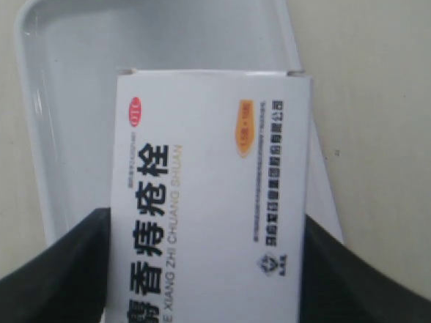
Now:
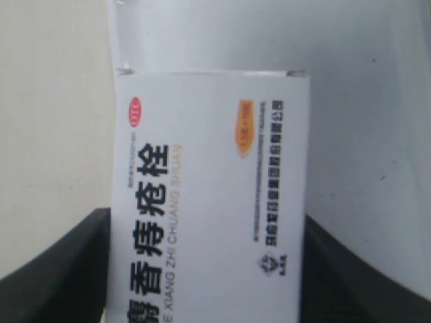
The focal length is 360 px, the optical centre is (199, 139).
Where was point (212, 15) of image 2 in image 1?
[115, 43]
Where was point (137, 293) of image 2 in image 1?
moved
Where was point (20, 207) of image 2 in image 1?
out of view
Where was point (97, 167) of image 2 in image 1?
[13, 192]
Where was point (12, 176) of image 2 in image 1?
out of view
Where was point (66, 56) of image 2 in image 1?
out of view
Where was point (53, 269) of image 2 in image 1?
on the gripper
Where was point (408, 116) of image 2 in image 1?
hidden
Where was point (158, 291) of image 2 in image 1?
moved
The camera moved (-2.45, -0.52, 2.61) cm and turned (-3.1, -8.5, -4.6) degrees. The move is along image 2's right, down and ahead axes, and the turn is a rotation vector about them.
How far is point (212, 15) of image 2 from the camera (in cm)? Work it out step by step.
Same point in image 1: (115, 43)
Lens distortion: small
Corrected for the turn = (115, 43) rotated by (3.1, 8.5, 4.6) degrees = (178, 20)
Disparity in x = 178 - 212 = -34 px
Pixels from centre = 178 - 199 = -21 px
Depth = (focal length * move right - pixels from centre * move ahead) / disparity = (360 * (-2.45) - (-21) * 2.61) / (-34) = (-882 - (-54.81)) / (-34) = -827.19 / (-34) = 24.3 cm
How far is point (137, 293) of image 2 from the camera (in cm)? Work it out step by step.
Same point in image 1: it moved, so can't triangulate
Estimated depth ≈ 11.0 cm
